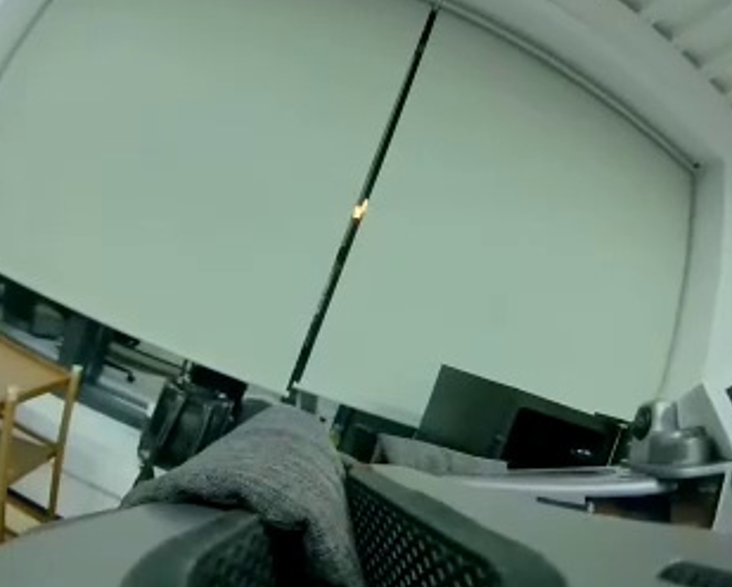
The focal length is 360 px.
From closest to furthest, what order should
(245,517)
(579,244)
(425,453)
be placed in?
(245,517)
(425,453)
(579,244)

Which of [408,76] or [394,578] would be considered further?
[408,76]

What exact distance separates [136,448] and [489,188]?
1592 mm

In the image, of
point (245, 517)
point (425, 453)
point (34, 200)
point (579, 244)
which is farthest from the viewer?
point (579, 244)

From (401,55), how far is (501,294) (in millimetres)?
1025

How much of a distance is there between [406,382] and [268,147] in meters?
0.959

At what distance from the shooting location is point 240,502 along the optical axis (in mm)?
77

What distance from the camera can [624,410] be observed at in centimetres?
146.1

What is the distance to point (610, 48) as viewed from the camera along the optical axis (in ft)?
4.141

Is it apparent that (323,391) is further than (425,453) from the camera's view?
Yes

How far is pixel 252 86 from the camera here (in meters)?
1.160

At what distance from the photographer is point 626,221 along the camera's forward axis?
1.487 metres

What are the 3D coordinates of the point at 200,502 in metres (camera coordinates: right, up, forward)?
(-0.041, -0.053, 0.077)

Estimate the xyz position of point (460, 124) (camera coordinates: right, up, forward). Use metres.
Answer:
(0.381, 0.666, 1.323)

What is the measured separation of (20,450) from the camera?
0.604m

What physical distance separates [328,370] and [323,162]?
727mm

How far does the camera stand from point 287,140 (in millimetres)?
1182

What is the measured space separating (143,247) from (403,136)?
101.6 cm

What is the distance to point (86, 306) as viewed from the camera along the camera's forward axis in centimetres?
102.4

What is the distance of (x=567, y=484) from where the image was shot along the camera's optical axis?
129mm

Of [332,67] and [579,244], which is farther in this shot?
[579,244]

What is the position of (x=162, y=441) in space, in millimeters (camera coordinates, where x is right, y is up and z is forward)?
(-614, -458, 945)

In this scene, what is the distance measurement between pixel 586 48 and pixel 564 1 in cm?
23.5
